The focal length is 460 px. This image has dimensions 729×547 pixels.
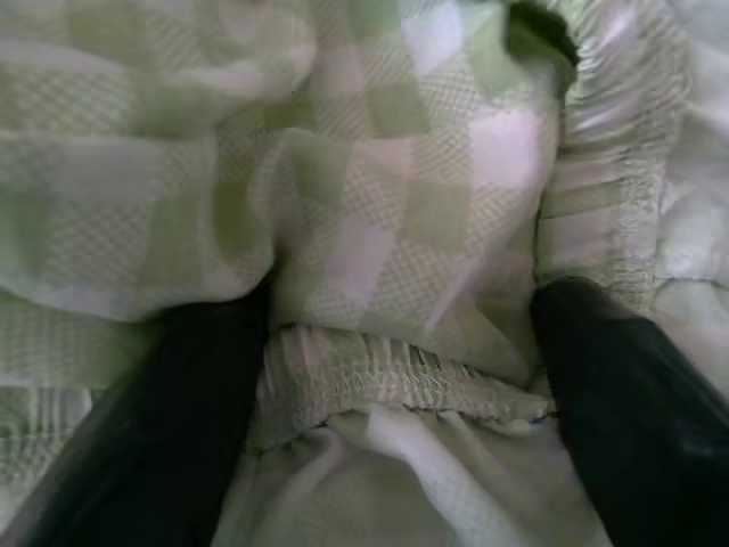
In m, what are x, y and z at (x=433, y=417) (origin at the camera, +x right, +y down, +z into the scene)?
(0.012, 0.025, 0.077)

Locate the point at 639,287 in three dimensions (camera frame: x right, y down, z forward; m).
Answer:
(0.057, 0.004, 0.094)

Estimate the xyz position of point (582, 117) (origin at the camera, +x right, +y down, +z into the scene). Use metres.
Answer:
(0.040, -0.028, 0.085)

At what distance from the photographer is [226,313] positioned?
76 mm

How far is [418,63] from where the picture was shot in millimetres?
83

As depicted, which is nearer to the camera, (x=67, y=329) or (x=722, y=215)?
(x=67, y=329)

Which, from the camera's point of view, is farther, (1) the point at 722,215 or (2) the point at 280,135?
(1) the point at 722,215

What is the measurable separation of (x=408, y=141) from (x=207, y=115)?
3.6 centimetres

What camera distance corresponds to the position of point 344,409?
76 millimetres

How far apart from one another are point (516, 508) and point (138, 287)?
0.066 metres

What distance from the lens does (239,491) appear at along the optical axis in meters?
0.076

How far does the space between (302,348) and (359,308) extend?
0.042 ft

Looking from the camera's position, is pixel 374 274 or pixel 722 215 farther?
pixel 722 215

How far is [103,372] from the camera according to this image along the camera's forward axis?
69 millimetres

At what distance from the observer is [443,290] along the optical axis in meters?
0.078

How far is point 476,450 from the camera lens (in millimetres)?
75

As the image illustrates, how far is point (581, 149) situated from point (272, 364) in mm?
73

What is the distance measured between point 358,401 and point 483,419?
0.023 meters

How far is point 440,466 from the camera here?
0.230 ft

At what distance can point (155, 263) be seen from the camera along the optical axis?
6.2 centimetres

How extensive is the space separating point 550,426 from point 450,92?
0.064 meters
